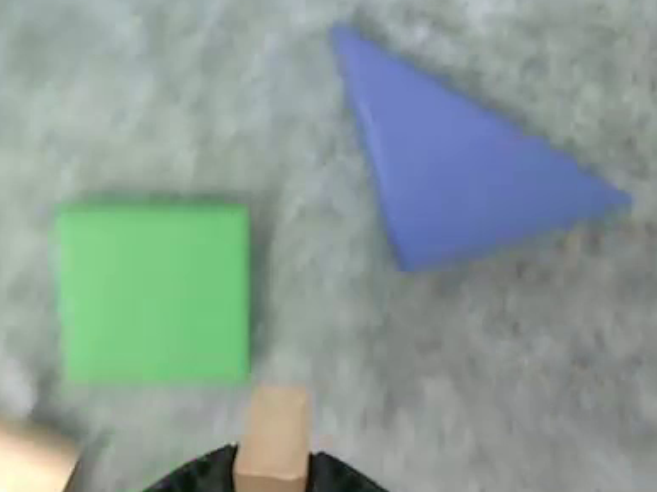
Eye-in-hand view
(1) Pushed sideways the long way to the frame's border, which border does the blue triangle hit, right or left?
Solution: Left
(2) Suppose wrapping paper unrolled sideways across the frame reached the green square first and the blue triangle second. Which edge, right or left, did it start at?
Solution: Left
